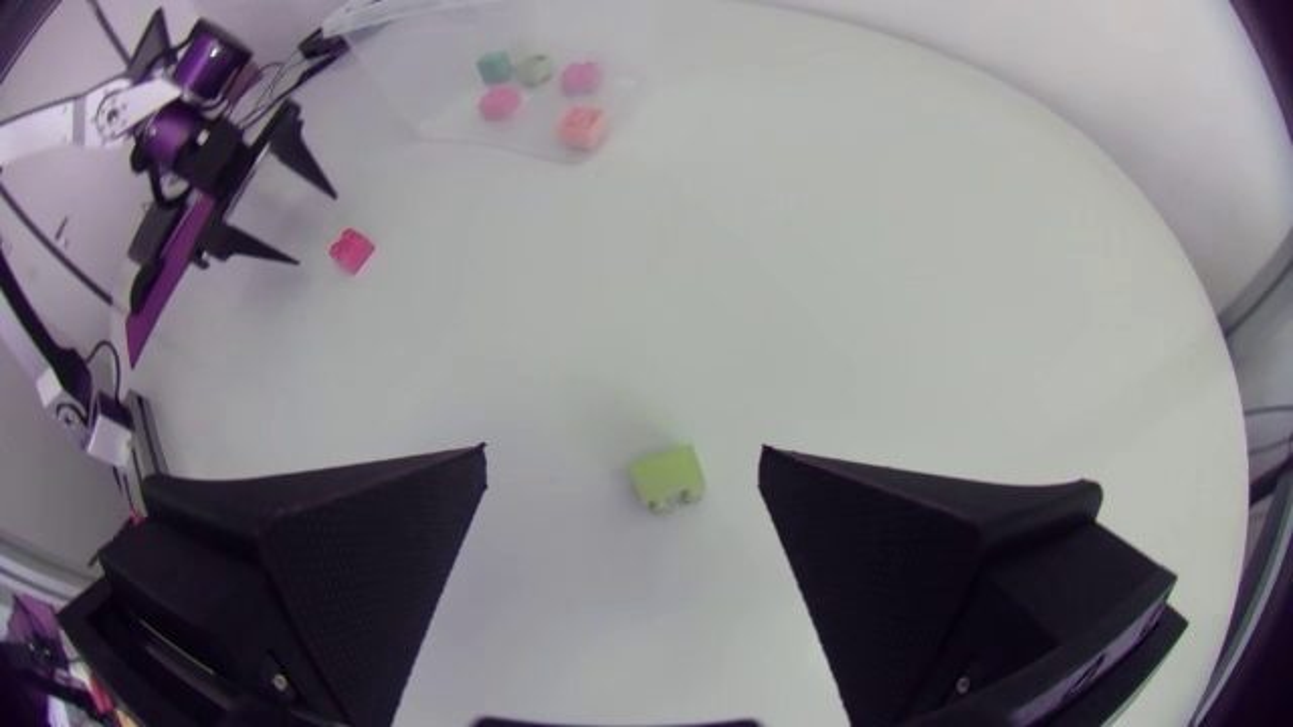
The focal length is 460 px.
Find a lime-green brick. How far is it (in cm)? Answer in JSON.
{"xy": [667, 473], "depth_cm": 20.2}
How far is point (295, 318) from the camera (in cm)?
34.6
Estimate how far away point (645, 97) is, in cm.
39.0
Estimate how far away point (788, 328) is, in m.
0.261
